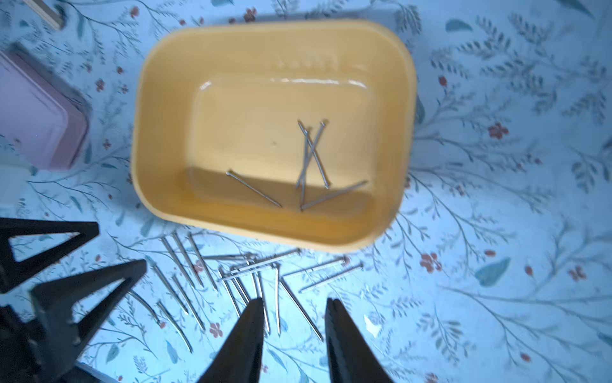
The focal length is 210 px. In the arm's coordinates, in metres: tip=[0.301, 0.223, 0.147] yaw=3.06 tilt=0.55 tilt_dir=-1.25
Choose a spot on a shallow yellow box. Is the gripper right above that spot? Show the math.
Shallow yellow box: pixel (232, 81)
Spot straight below the gripper: (329, 243)
Offset right in the picture ≈ -0.113 m
Offset up in the picture ≈ 0.174 m
Picture right, in the arm's axes = (cos(yaw), sin(yaw)) = (cos(3.06), sin(3.06)) = (-0.997, 0.082)
Picture up, in the arm's axes = (-sin(yaw), cos(yaw)) = (-0.082, -0.997)
Move = offset right × picture right + offset up × picture up = -0.113 × (-0.997, 0.082) + 0.174 × (-0.082, -0.997) = (0.098, -0.183) m
Target = tip + move = (0.301, 0.223) + (0.098, -0.183) = (0.399, 0.040) m
Length of the move = √(0.098² + (-0.183)²) = 0.208 m
Lined up (within 0.02 m)? 0.208 ≥ 0.02, so no
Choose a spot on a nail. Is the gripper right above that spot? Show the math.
Nail: pixel (230, 173)
Spot straight below the gripper: (329, 243)
Offset right in the picture ≈ -0.115 m
Offset up in the picture ≈ 0.072 m
Picture right, in the arm's axes = (cos(yaw), sin(yaw)) = (cos(3.06), sin(3.06)) = (-0.997, 0.082)
Picture up, in the arm's axes = (-sin(yaw), cos(yaw)) = (-0.082, -0.997)
Move = offset right × picture right + offset up × picture up = -0.115 × (-0.997, 0.082) + 0.072 × (-0.082, -0.997) = (0.109, -0.081) m
Target = tip + move = (0.301, 0.223) + (0.109, -0.081) = (0.410, 0.142) m
Length of the move = √(0.109² + (-0.081)²) = 0.136 m
Lined up (within 0.02 m)? 0.136 ≥ 0.02, so no
